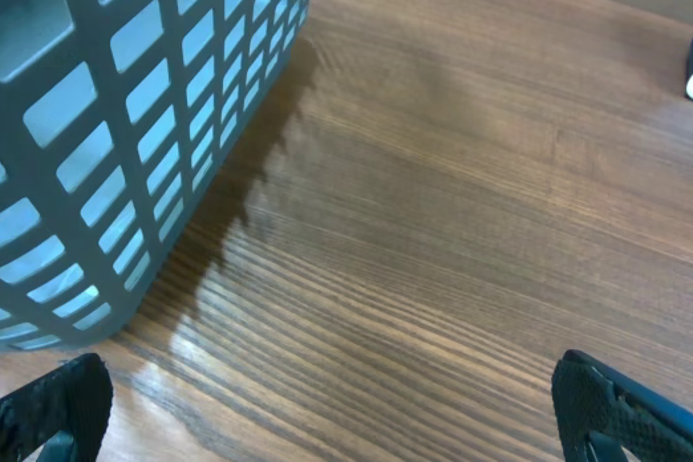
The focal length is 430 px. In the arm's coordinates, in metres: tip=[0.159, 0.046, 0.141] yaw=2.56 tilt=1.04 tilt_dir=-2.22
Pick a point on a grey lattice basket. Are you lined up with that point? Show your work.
Grey lattice basket: at (31, 278)
Spot straight below the gripper: (294, 449)
Offset right in the image ≈ -0.097 m
Offset up in the image ≈ 0.039 m
Image right, in the arm's axes = (cos(yaw), sin(yaw)) = (cos(2.56), sin(2.56)) = (-0.836, 0.549)
Image up, in the arm's axes = (-sin(yaw), cos(yaw)) = (-0.549, -0.836)
Move = offset right × image right + offset up × image up = -0.097 × (-0.836, 0.549) + 0.039 × (-0.549, -0.836) = (0.060, -0.086) m
New position = tip + move = (0.159, 0.046) + (0.060, -0.086) = (0.219, -0.040) m
Length of the move = √(0.060² + (-0.086)²) = 0.105 m
Lined up (within 0.02 m)? 0.105 ≥ 0.02, so no
